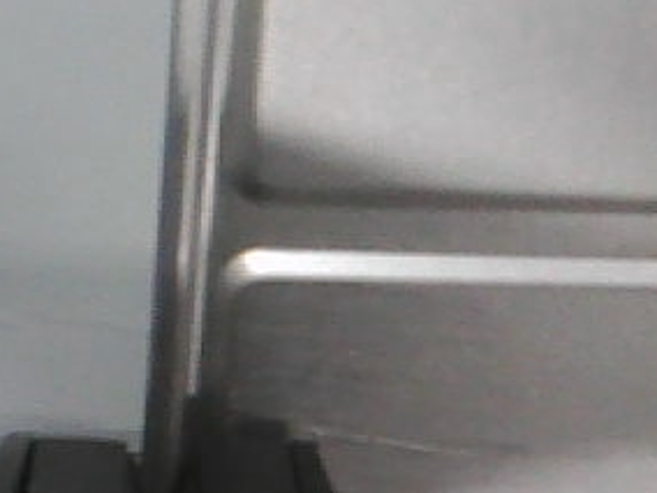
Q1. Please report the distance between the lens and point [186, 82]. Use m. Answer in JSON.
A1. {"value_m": 0.119}

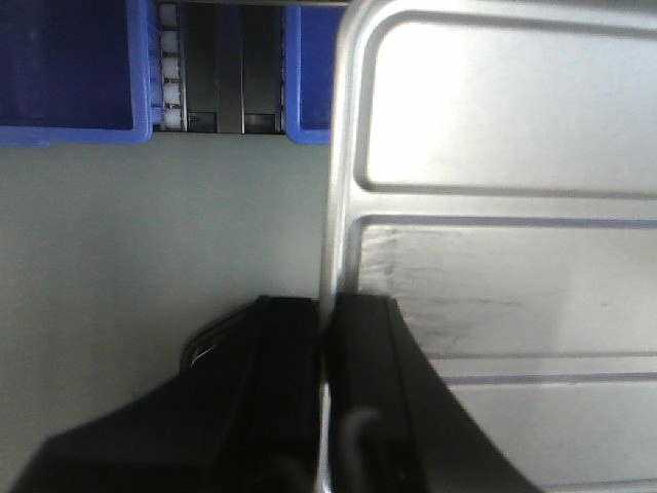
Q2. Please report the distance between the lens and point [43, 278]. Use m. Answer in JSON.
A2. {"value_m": 1.003}

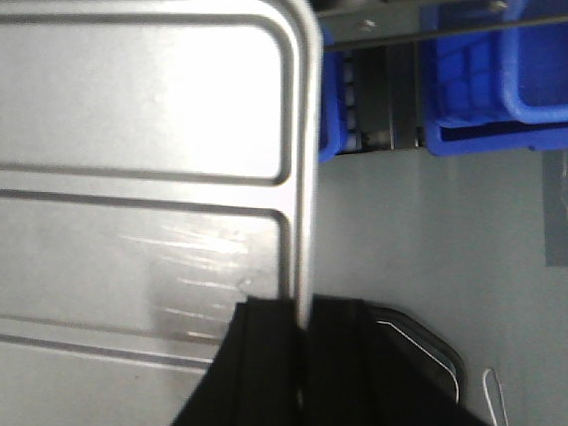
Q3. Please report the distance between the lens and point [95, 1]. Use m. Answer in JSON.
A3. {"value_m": 0.136}

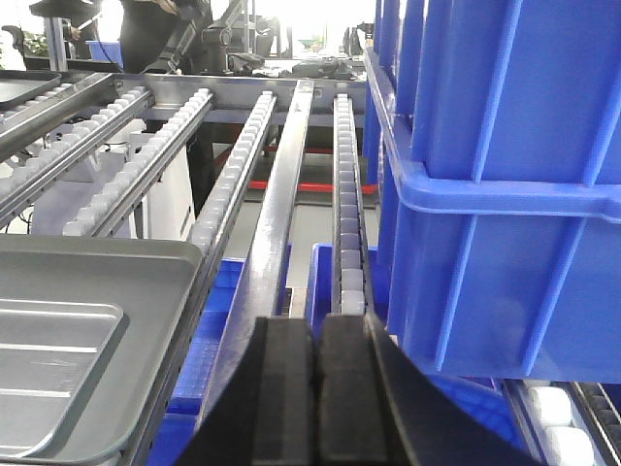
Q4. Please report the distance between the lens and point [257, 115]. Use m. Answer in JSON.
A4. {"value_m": 1.054}

